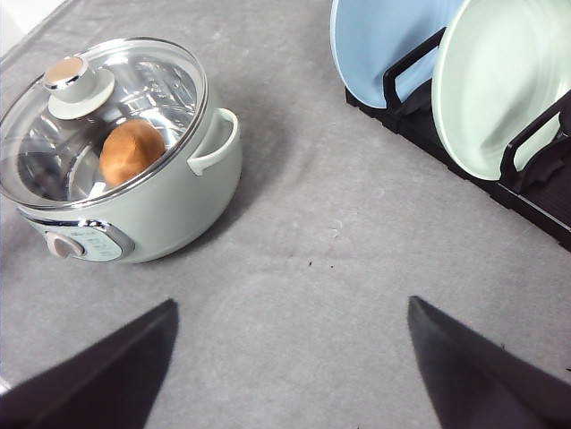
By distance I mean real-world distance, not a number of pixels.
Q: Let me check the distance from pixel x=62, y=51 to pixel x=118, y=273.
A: approx 53.4 cm
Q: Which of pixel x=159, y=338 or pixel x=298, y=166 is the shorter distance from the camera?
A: It's pixel x=159, y=338.
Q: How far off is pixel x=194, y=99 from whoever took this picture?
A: Maybe 47.1 cm.
